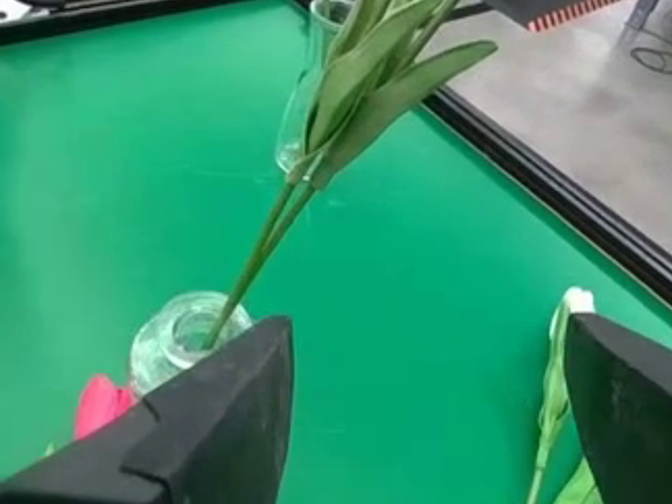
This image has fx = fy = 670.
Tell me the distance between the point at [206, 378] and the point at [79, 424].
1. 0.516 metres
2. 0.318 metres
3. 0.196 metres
2
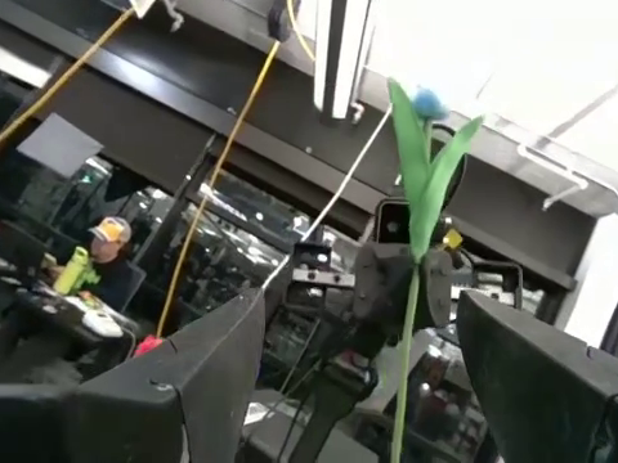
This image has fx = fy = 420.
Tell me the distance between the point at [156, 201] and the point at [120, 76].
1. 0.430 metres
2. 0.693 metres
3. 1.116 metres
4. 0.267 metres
3
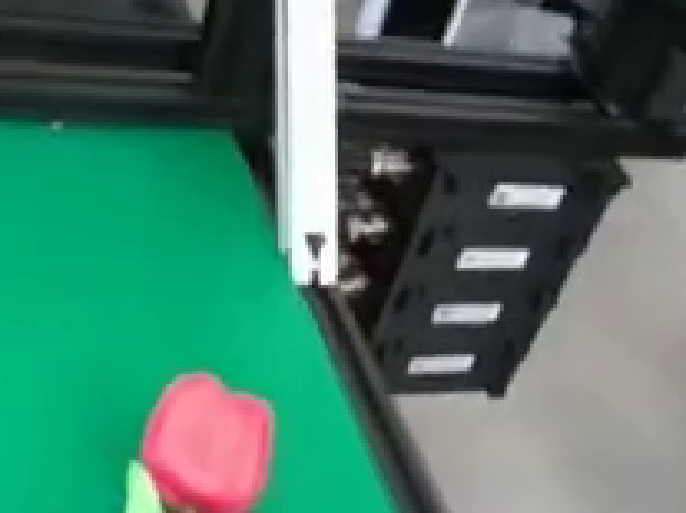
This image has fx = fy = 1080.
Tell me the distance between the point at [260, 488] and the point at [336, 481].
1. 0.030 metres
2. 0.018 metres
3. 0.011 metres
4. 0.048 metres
4
